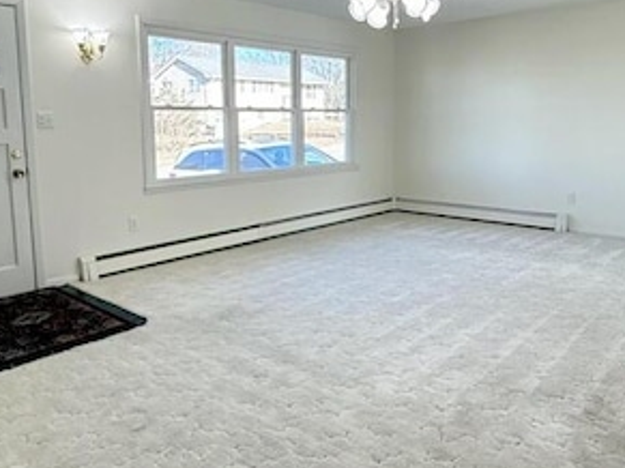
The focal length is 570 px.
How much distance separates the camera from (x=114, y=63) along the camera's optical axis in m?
4.60

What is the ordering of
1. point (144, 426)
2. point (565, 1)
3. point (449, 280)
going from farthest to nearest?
point (565, 1)
point (449, 280)
point (144, 426)

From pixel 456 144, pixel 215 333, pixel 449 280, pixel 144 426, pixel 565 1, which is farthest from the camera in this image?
pixel 456 144

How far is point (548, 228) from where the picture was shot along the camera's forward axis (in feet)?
20.9

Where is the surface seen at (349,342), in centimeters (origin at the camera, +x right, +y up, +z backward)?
(21, -61, -338)

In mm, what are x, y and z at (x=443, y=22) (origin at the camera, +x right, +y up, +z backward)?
(1565, 2550, -6699)

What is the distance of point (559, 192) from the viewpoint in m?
6.28

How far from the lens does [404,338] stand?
3.43 metres

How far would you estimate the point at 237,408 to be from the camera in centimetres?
266

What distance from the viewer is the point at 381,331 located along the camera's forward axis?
3.53 m

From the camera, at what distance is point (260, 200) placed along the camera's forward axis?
6027 millimetres

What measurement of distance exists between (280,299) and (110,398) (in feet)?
5.20

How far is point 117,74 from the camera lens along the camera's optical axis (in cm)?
462

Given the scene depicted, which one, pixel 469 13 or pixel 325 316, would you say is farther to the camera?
pixel 469 13

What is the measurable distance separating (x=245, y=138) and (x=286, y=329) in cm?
279

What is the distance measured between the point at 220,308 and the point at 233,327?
1.26 ft

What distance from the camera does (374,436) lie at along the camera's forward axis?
243 centimetres

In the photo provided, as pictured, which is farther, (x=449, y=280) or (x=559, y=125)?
(x=559, y=125)

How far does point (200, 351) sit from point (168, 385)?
0.41 m

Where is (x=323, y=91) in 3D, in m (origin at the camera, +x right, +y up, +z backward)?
(0.12, 1.70, -6.65)

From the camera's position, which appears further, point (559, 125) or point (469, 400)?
point (559, 125)

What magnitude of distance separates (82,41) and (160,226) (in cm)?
168

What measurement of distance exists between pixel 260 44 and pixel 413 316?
3.37 m
